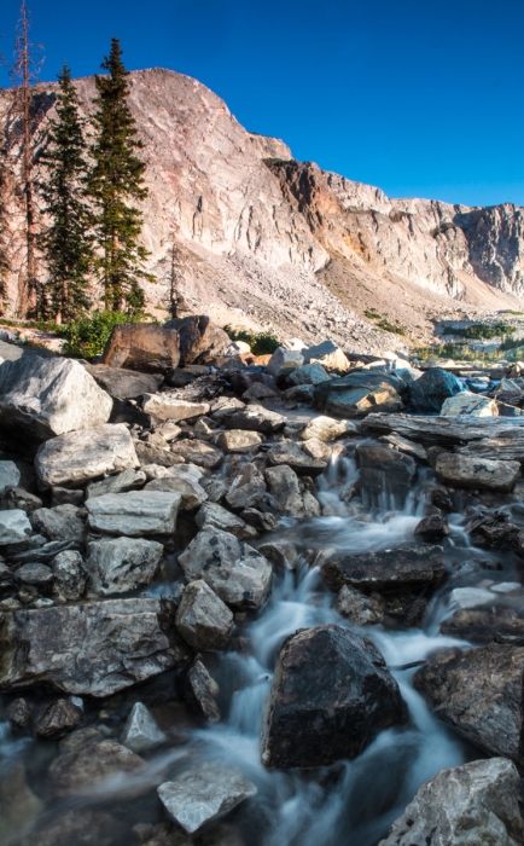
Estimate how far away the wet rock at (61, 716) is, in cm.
335.2
